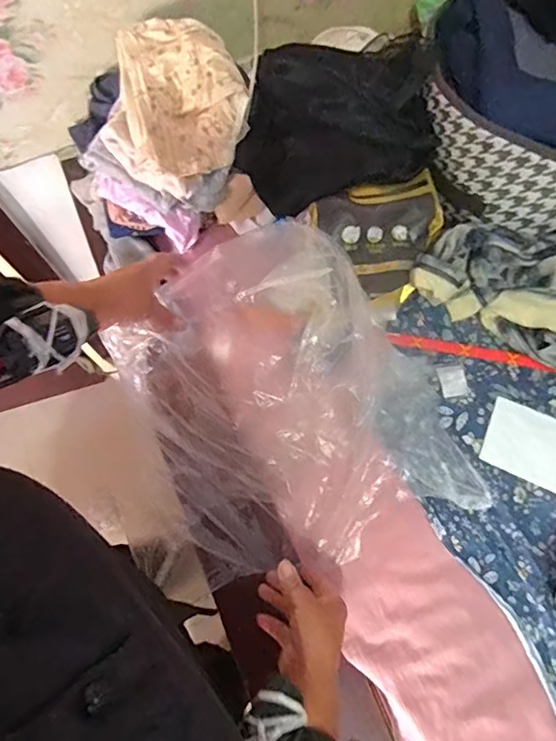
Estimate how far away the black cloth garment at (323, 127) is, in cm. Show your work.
Opposite edges: (237, 146), (437, 146)
True size ≈ 22.8 cm
Apparent size = 437 - 237 = 200 px
Focal length ≈ 520 px
Distance from the camera = focal length × true size / apparent size = 520 × 22.8 / 200 = 59.3 cm
